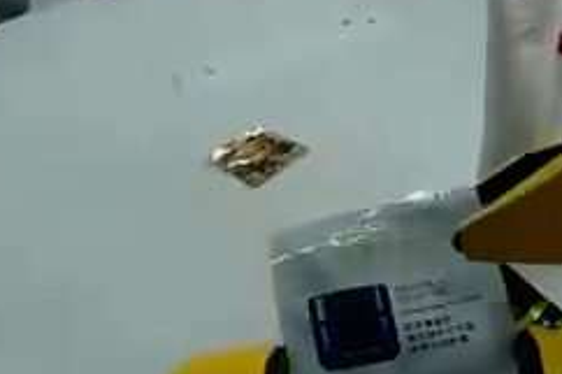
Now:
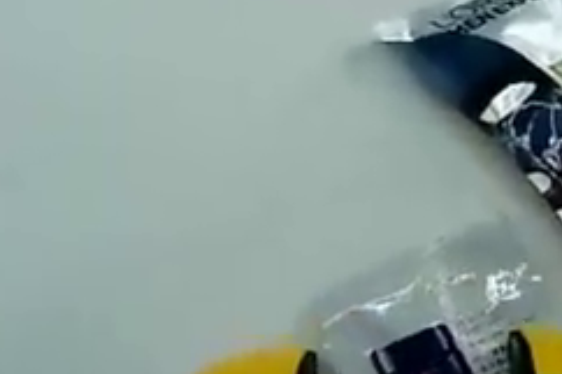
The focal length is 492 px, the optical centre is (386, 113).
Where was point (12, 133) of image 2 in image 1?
[54, 290]
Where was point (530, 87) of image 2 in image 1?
hidden
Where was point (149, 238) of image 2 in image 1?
[146, 370]
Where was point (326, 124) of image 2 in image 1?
[251, 316]
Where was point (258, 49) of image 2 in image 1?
[216, 261]
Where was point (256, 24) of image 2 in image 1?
[217, 242]
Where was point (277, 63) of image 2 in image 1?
[227, 273]
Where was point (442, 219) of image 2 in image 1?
out of view
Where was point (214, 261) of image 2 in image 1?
out of view
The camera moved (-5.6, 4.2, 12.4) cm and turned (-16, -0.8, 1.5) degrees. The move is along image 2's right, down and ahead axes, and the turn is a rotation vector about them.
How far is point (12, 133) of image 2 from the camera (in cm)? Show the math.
Match in image 1: (54, 290)
Lens distortion: too large to triangulate
Depth ≈ 18.6 cm
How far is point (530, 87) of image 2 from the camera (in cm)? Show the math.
Match in image 1: hidden, so can't triangulate
Depth ≈ 17.8 cm
